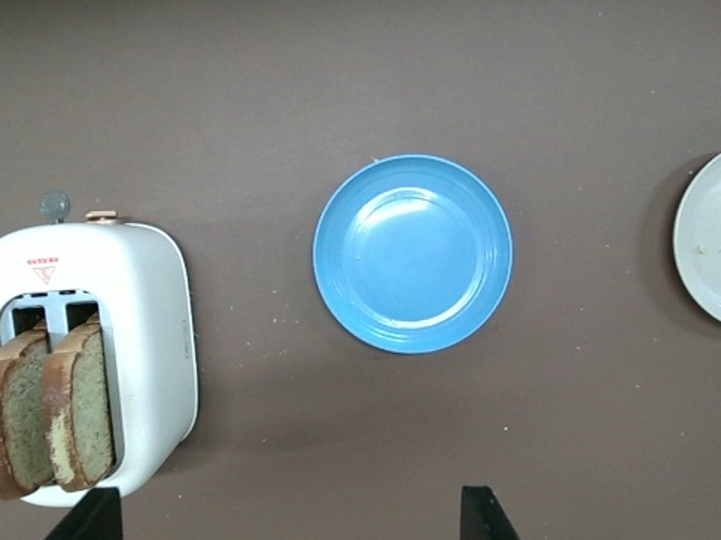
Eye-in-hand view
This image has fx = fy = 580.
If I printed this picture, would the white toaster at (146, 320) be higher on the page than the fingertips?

yes

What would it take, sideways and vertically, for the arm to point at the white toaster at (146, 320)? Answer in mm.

left 134 mm; up 6 mm

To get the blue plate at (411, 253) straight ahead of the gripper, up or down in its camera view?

up

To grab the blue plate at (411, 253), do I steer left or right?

right

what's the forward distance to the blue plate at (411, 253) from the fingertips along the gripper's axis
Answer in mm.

433 mm

